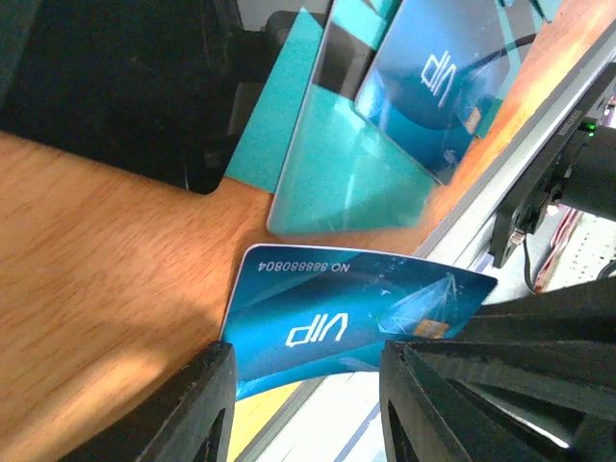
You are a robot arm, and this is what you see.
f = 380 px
Query: Estimate how far from the lens pixel (285,161) is. Round it.
Result: About 8cm
Query: Distance of pixel (327,62) relative to pixel (358,166)? Round it.
Result: About 3cm
Query: What depth would a depth sensor at the camera report for pixel (358,166)? Round it.
Result: About 11cm
Query: Is pixel (521,194) more than 20cm from where the picture was taken?
Result: Yep
